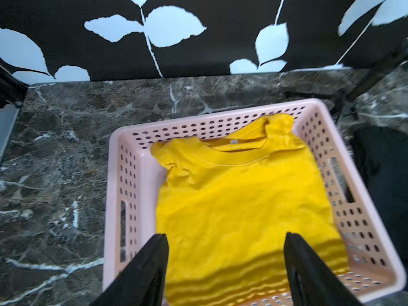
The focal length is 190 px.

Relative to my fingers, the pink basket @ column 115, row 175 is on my left.
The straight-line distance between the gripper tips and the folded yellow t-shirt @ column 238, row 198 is 22.1 centimeters.
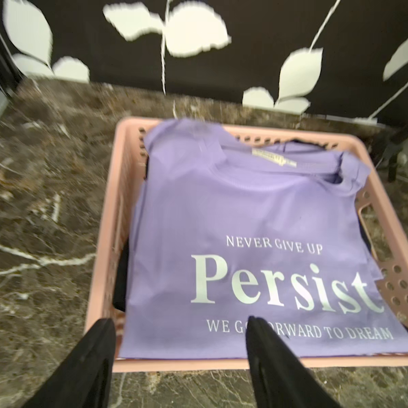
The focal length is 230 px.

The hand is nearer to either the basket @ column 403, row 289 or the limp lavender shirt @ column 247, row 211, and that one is the limp lavender shirt.
